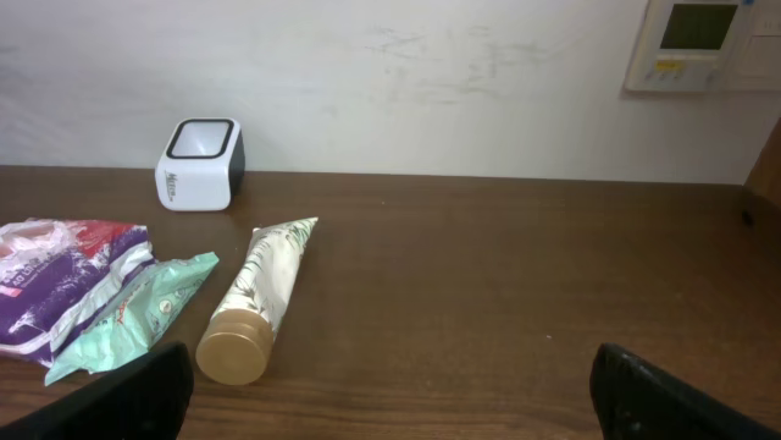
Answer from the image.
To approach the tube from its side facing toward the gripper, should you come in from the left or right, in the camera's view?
right
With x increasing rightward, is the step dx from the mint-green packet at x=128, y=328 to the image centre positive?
yes
